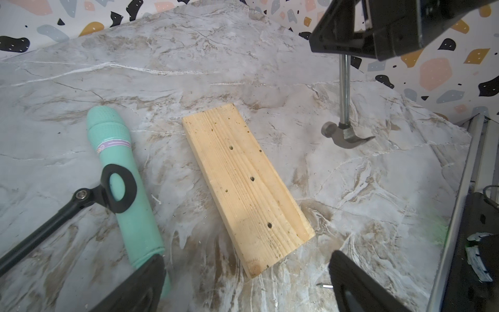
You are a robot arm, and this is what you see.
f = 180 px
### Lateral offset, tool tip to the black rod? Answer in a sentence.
The sideways correction needed to align the end effector with the black rod is 7.6 inches left.

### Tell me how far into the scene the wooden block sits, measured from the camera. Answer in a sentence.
In camera coordinates, the wooden block has a depth of 7.9 inches.

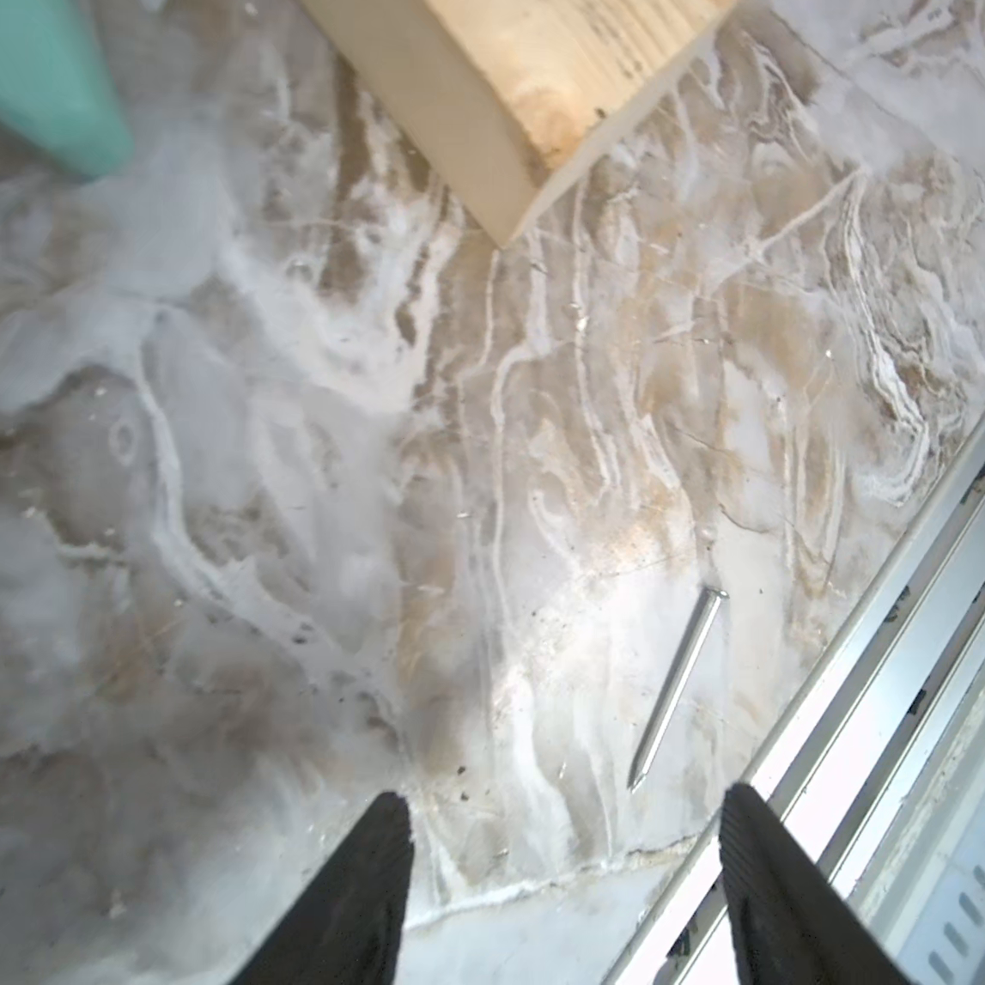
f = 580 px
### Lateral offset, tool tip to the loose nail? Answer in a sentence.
The sideways correction needed to align the end effector with the loose nail is 1.3 inches right.

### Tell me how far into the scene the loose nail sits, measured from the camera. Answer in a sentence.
In camera coordinates, the loose nail has a depth of 6.7 inches.

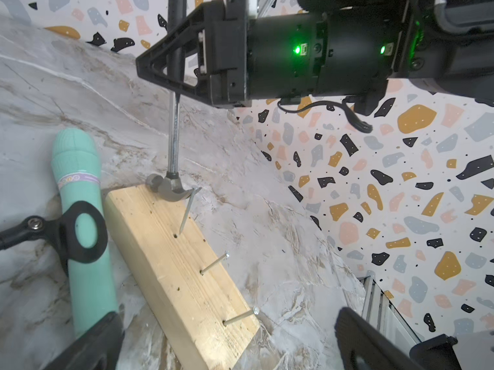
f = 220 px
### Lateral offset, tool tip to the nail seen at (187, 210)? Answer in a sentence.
The sideways correction needed to align the end effector with the nail seen at (187, 210) is 1.7 inches left.

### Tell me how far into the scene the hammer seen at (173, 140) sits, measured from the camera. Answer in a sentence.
In camera coordinates, the hammer seen at (173, 140) has a depth of 8.6 inches.

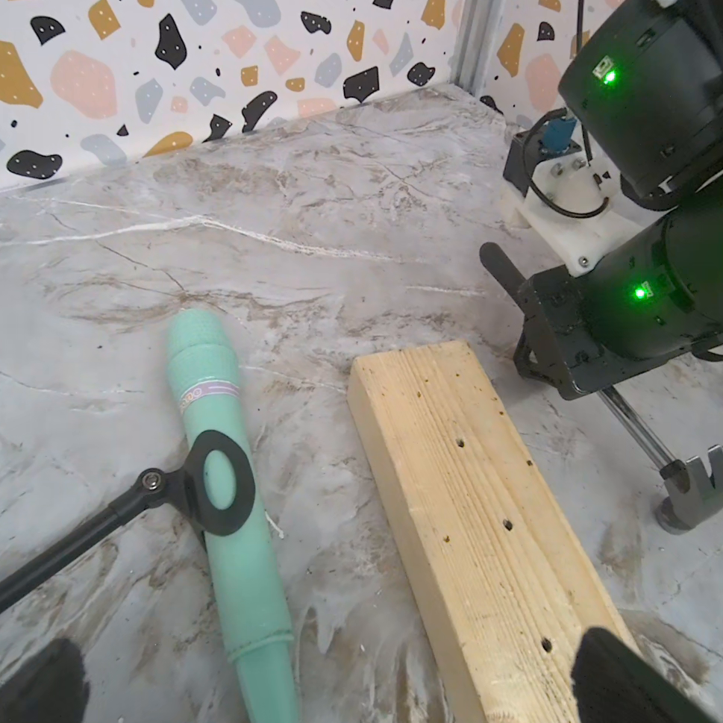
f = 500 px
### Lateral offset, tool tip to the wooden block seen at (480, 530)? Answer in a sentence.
The sideways correction needed to align the end effector with the wooden block seen at (480, 530) is 3.0 inches right.

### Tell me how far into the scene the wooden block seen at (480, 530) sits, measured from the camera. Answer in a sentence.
In camera coordinates, the wooden block seen at (480, 530) has a depth of 9.8 inches.

